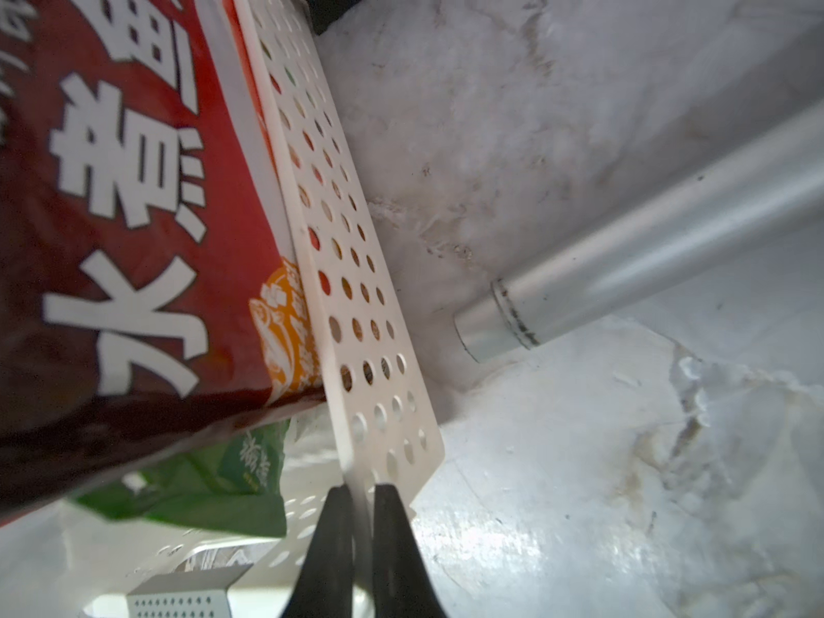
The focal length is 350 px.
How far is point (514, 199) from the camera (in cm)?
16.1
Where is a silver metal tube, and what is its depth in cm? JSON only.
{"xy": [740, 204], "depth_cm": 10.5}
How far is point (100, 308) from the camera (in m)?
0.060
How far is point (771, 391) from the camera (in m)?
0.123
